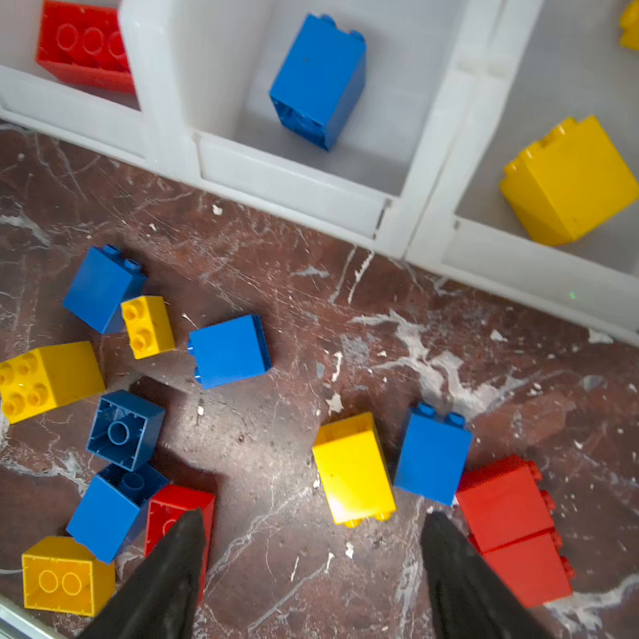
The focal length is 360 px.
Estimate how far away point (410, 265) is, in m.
0.20
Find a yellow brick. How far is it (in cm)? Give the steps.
Location: (42, 380)
Opposite edges: (36, 349), (56, 407)
Apparent size = √((56 − 36)² + (407 − 349)²) = 61 px
Actual size ≈ 3.1 cm
Distance from the camera = focal length × actual size / apparent size = 360 × 3.1 / 61 = 18.3 cm
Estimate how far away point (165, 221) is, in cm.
21.9
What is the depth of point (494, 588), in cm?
6.8
